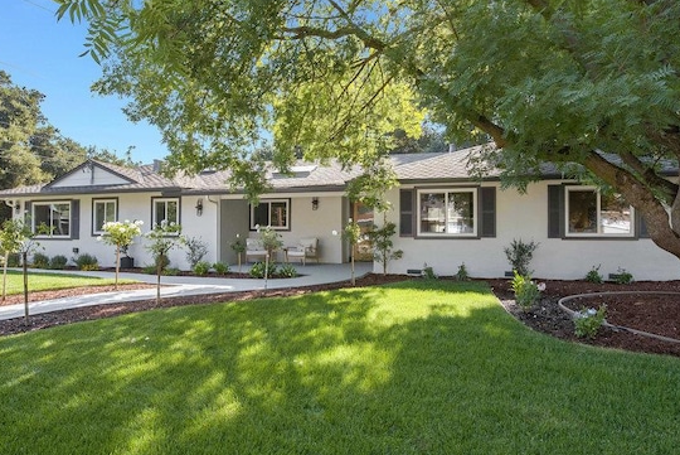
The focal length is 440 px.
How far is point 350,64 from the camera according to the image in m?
8.83

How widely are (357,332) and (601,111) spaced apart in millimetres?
3474

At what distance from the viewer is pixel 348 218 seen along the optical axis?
16.1m

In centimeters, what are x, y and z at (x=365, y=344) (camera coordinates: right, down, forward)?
(29, 129, 488)

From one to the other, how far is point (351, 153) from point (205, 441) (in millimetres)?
8544

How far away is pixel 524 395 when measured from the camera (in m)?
3.53

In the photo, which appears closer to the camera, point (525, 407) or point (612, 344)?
point (525, 407)

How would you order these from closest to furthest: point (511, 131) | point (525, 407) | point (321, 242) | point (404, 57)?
point (525, 407) < point (511, 131) < point (404, 57) < point (321, 242)

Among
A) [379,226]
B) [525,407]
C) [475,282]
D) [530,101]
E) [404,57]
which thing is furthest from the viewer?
[379,226]

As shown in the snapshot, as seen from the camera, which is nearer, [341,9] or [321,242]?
[341,9]

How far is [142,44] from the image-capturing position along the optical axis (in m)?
1.72

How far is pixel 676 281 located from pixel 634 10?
8030mm

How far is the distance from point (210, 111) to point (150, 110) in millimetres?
1082

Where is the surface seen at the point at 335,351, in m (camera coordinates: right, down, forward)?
(-0.04, 1.30, 4.67)

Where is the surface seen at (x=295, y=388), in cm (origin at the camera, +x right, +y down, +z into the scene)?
(-37, 133, 367)

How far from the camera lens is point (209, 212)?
46.8ft

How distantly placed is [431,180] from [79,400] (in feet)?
31.0

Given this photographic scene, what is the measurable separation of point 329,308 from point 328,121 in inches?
193

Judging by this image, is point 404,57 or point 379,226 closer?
point 404,57

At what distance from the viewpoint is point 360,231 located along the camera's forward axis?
39.0ft

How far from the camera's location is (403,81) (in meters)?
9.64

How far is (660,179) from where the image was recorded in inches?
256

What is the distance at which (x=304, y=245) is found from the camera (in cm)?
1577
